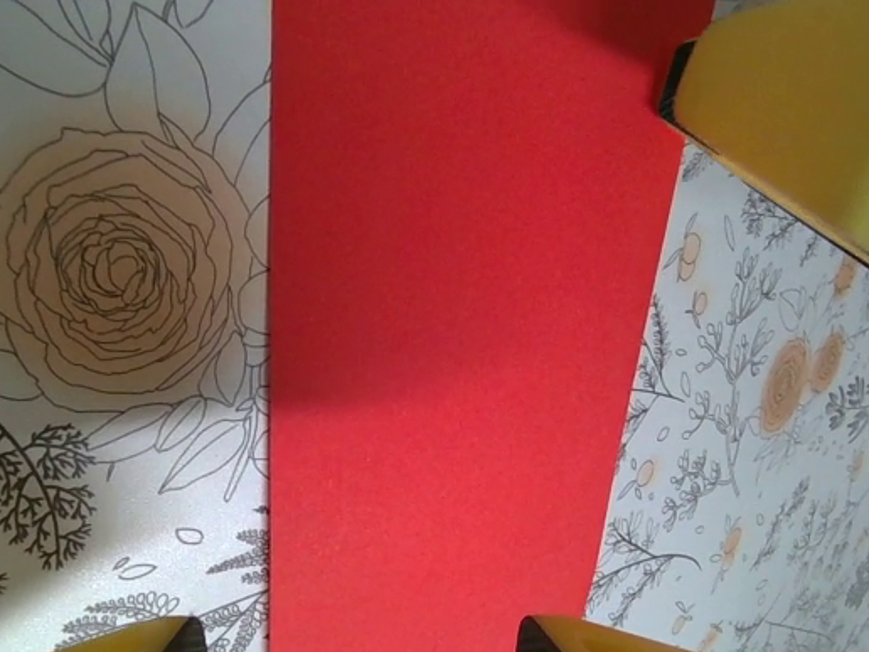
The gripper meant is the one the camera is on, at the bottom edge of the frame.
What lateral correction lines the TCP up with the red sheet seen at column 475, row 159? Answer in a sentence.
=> Measured sideways from the fingers, the position of the red sheet seen at column 475, row 159 is 0.022 m right.
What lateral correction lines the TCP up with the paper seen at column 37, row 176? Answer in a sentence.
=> Measured sideways from the fingers, the position of the paper seen at column 37, row 176 is 0.043 m left.
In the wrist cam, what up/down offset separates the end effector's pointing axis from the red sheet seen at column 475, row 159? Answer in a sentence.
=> The gripper's vertical error to the red sheet seen at column 475, row 159, expressed in its own frame, is 0.059 m up.
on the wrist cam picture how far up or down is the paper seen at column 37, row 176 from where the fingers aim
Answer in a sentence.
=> Relative to where the jaws point in the wrist view, the paper seen at column 37, row 176 is 0.062 m up.
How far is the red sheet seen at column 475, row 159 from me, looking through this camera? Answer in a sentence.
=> The red sheet seen at column 475, row 159 lies at roughly 0.127 m from the camera.
